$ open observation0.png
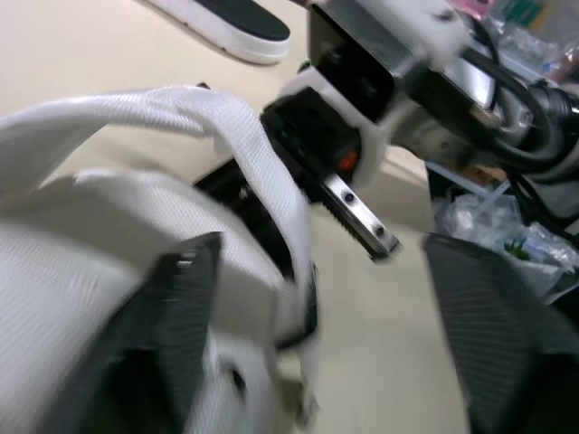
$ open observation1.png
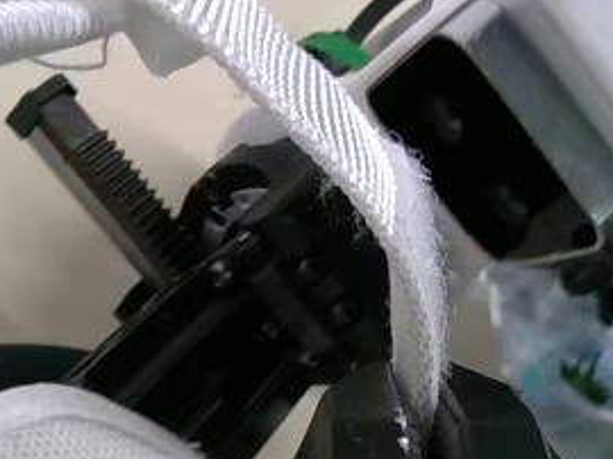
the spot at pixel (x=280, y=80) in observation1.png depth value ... 8.1 centimeters
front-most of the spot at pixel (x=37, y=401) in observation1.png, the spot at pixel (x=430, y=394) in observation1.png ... the spot at pixel (x=430, y=394) in observation1.png
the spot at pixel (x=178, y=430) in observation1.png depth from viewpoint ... 15.3 centimeters
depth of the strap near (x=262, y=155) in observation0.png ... 10.6 centimeters
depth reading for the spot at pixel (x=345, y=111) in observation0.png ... 16.1 centimeters
